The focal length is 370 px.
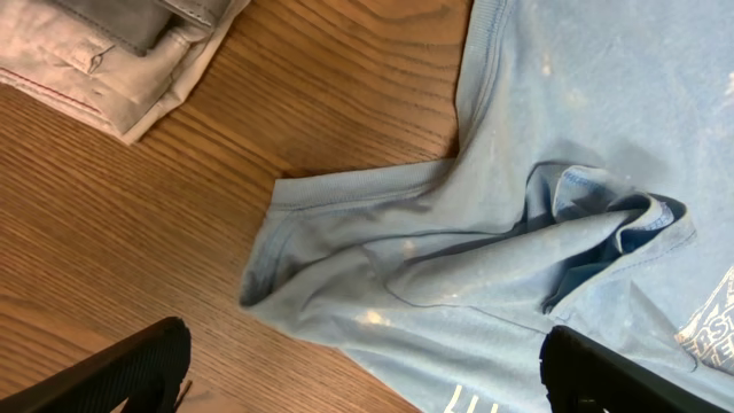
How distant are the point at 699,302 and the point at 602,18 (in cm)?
18.8

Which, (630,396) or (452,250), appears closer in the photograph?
(630,396)

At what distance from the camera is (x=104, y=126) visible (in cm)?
20.0

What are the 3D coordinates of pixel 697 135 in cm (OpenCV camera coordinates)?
(19.6, -4.2, 21.9)

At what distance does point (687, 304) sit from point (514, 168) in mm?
147

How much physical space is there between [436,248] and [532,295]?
6.9 centimetres

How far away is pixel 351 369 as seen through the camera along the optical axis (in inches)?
9.64

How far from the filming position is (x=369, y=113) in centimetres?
21.7

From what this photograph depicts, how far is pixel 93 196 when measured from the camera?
22.3 cm

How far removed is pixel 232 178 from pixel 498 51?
0.171m

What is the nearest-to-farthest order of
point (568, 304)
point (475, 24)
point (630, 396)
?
point (630, 396) → point (475, 24) → point (568, 304)

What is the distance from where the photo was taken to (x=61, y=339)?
0.787ft

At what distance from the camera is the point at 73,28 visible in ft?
0.548

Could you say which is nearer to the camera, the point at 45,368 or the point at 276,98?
the point at 276,98

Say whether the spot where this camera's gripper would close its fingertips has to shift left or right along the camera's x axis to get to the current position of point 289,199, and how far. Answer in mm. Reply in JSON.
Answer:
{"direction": "left", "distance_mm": 46}

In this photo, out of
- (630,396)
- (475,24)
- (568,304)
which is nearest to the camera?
(630,396)

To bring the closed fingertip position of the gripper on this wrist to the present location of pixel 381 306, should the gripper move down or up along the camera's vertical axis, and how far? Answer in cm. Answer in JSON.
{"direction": "down", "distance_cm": 2.8}

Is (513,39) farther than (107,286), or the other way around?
(107,286)

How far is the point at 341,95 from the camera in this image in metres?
0.215

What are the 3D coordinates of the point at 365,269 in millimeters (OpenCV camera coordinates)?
(-2, 37, 226)

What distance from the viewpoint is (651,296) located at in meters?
0.236

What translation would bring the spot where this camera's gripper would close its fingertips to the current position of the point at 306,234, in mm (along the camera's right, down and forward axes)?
(-36, -17, 130)

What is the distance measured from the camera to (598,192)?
222mm

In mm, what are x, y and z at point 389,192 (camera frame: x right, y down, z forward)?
(12, -9, 222)

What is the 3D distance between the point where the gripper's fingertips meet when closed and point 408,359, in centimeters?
15.8

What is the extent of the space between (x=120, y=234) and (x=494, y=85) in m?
0.242

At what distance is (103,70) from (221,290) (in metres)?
0.136
